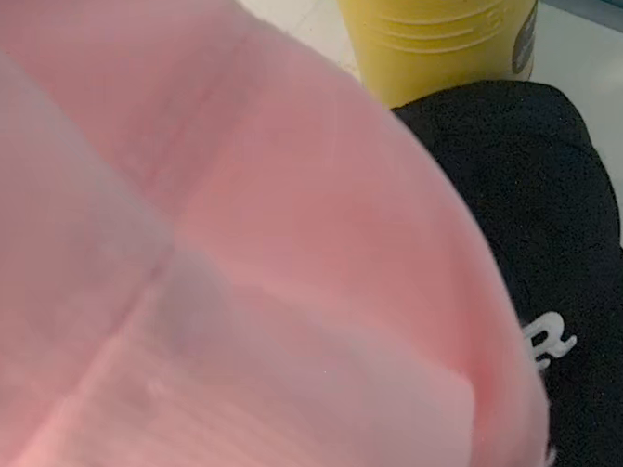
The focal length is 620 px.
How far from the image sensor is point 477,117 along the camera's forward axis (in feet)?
1.01

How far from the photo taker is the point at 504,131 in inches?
11.84

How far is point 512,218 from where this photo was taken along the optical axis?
11.22 inches

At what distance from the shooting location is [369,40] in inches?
12.68

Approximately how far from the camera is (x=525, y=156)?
0.29 m

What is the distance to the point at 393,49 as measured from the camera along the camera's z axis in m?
0.32

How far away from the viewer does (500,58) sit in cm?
32.1

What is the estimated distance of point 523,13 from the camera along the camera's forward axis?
0.998 feet
